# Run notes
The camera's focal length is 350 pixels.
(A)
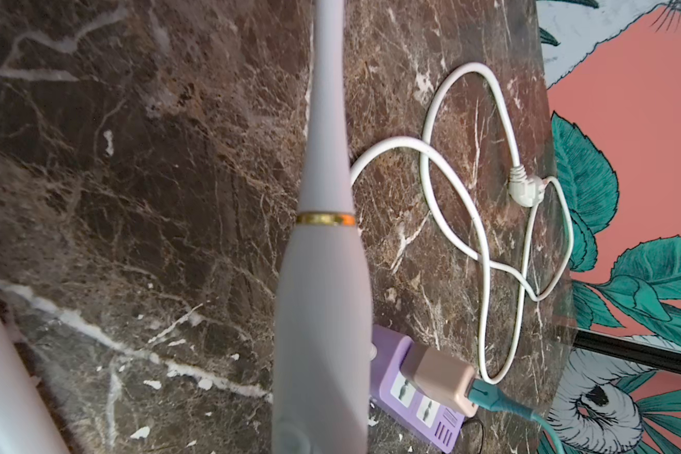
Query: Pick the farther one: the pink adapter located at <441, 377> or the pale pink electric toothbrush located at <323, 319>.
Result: Of the pink adapter located at <441, 377> and the pale pink electric toothbrush located at <323, 319>, the one farther from the camera is the pink adapter.
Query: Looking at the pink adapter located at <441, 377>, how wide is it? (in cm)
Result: To fit around the pink adapter located at <441, 377>, the fingers should spread 3.1 cm.
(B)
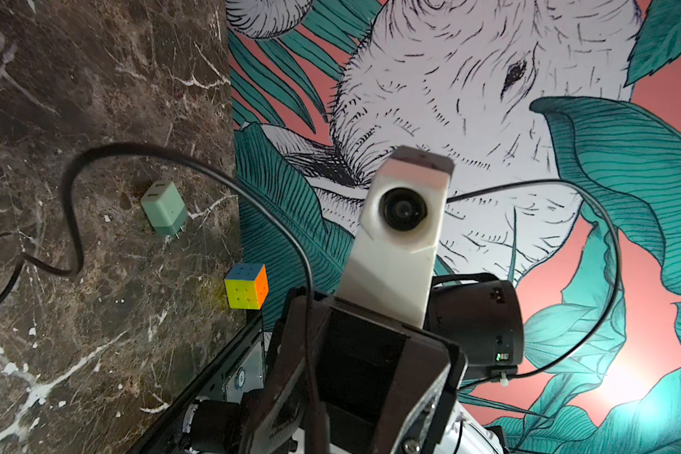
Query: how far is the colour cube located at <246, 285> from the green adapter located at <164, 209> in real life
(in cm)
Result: distance from the green adapter located at <164, 209> to the colour cube located at <246, 285> is roughly 22.3 cm
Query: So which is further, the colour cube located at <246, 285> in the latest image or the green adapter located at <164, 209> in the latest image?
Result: Looking at the colour cube located at <246, 285> in the latest image and the green adapter located at <164, 209> in the latest image, the one further back is the colour cube.
